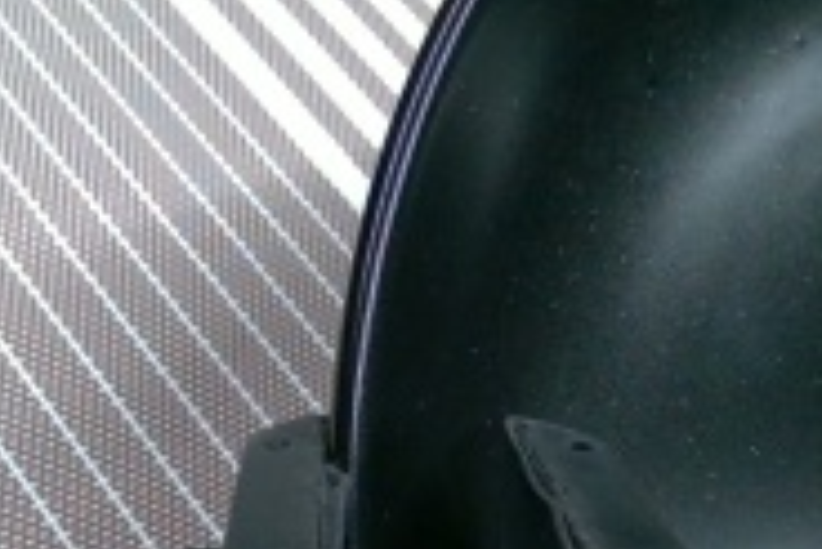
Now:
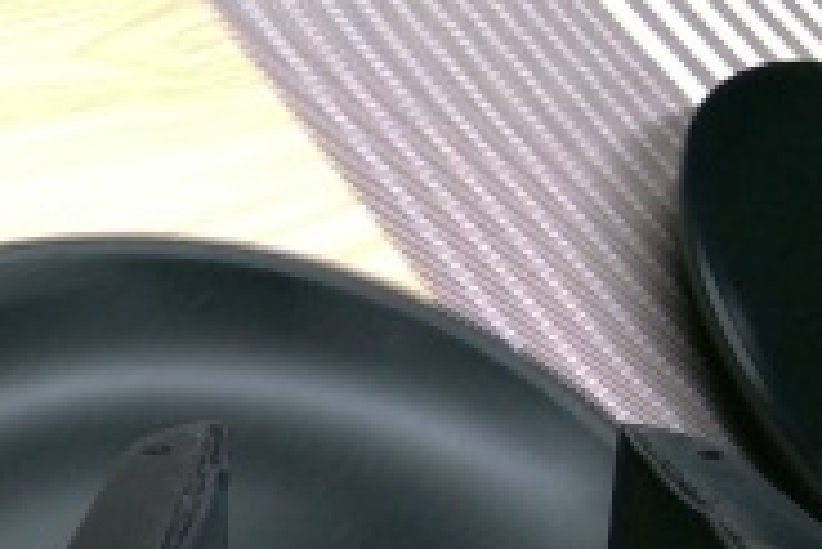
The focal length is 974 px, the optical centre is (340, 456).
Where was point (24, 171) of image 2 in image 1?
out of view
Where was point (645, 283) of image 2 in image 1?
hidden
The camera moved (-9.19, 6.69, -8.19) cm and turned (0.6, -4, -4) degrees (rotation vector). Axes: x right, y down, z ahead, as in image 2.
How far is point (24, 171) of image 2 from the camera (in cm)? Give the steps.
Match in image 1: out of view, so can't triangulate
Depth ≈ 21.9 cm
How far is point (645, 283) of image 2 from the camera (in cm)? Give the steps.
Match in image 1: hidden, so can't triangulate
Depth ≈ 27.3 cm
